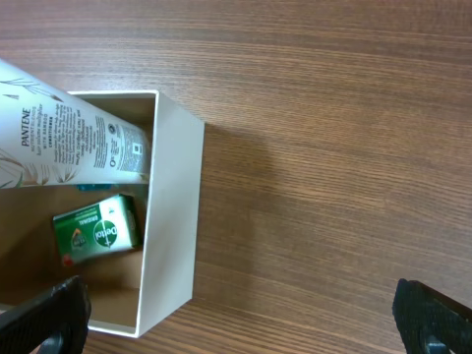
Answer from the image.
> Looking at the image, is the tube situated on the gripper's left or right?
left
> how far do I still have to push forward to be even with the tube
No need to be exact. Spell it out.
four inches
